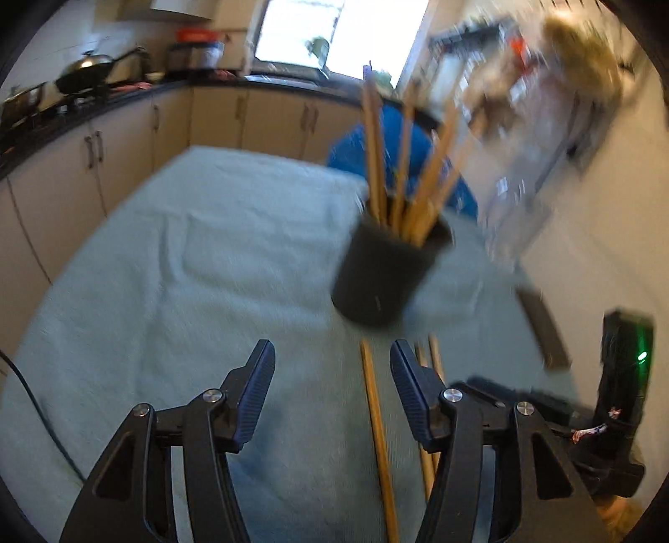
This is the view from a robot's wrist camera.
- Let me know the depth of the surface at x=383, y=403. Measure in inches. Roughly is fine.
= 7
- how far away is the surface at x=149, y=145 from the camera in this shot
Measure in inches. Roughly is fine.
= 34
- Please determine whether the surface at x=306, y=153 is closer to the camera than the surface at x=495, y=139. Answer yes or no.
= no
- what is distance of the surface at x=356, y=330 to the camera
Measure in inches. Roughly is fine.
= 9
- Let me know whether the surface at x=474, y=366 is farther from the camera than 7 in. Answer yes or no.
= yes
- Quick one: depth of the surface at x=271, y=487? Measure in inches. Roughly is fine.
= 5
